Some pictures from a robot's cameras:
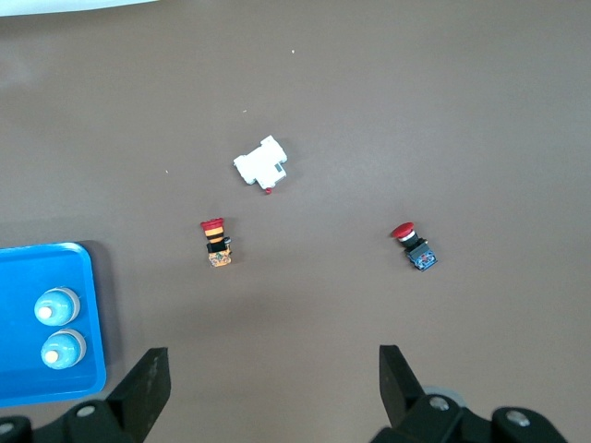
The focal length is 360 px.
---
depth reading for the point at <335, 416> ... 624 mm.
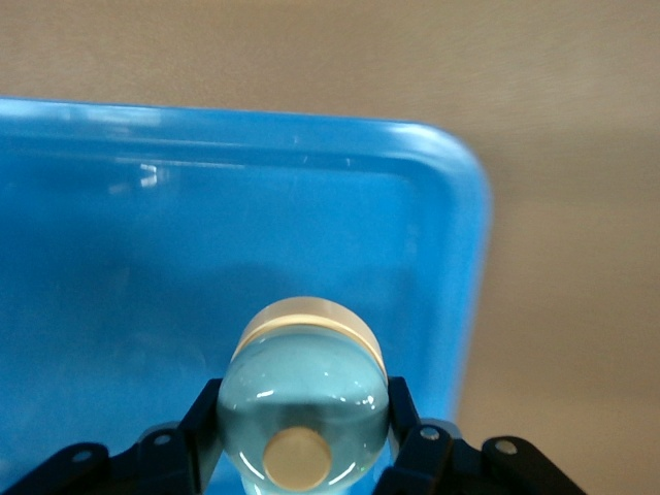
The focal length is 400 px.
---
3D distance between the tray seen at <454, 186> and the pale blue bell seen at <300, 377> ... 94 mm.
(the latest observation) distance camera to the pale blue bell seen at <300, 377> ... 122 mm.
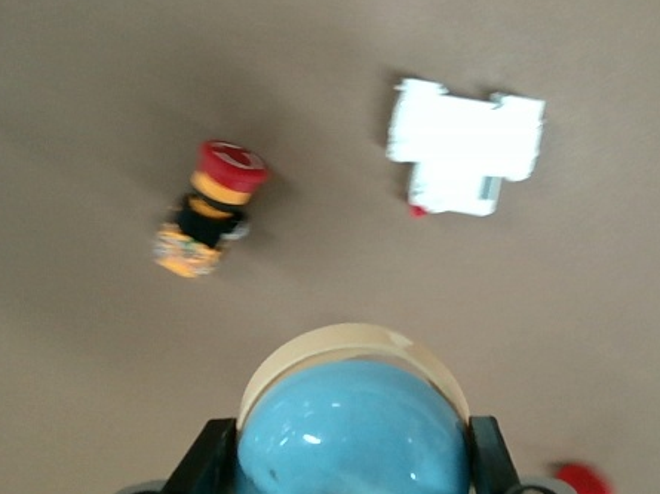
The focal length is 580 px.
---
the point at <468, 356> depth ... 375 mm.
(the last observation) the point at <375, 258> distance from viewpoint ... 360 mm.
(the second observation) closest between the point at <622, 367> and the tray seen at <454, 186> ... The tray seen at <454, 186>.
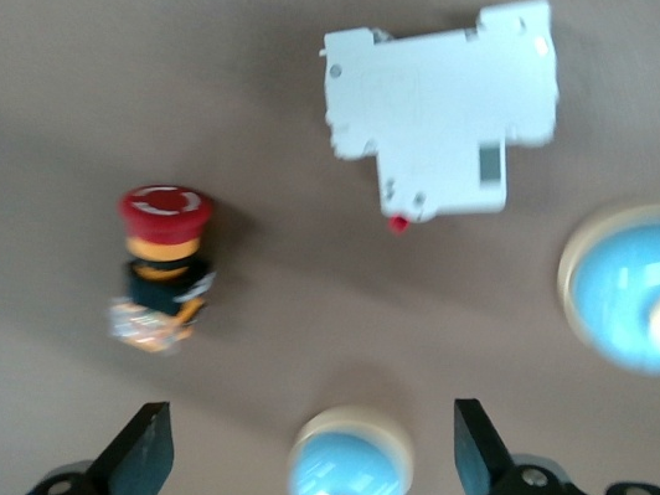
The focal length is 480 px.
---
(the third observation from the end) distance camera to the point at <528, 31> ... 170 mm.
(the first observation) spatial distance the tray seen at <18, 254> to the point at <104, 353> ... 216 mm.
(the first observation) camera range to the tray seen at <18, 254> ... 576 mm.
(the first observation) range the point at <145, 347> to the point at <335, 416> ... 354 mm.
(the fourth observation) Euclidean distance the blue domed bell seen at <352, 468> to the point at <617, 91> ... 205 mm.
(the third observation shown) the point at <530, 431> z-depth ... 389 mm.
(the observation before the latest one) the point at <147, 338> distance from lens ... 392 mm.
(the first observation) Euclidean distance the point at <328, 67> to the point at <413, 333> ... 475 mm.
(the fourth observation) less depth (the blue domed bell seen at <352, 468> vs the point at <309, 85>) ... The point at <309, 85>.
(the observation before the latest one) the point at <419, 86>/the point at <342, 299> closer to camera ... The point at <419, 86>.
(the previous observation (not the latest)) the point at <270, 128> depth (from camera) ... 339 mm.
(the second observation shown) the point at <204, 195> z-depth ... 192 mm.
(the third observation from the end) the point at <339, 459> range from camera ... 122 mm.
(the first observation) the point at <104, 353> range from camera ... 618 mm.
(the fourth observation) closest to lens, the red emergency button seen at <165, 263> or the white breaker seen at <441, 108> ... The white breaker.
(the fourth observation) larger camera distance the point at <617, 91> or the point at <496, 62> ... The point at <617, 91>.
